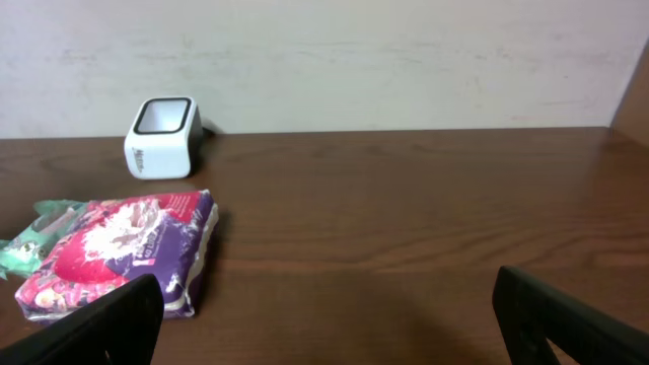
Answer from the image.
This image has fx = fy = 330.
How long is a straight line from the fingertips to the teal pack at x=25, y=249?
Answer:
0.324 m
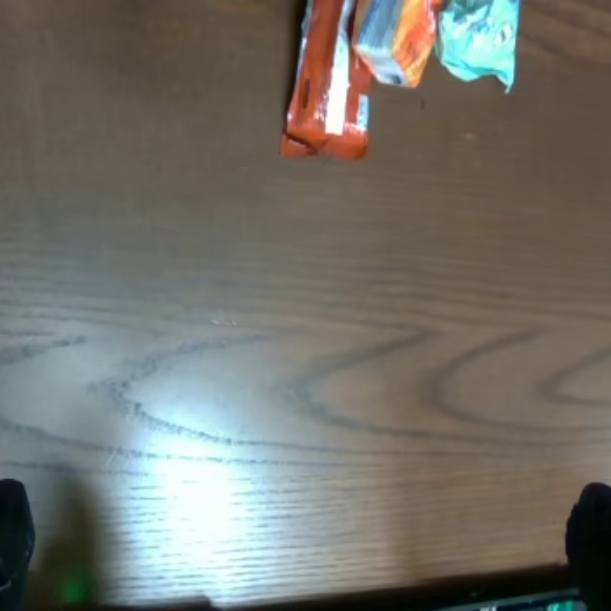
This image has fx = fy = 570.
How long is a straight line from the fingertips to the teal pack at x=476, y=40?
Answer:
0.289 m
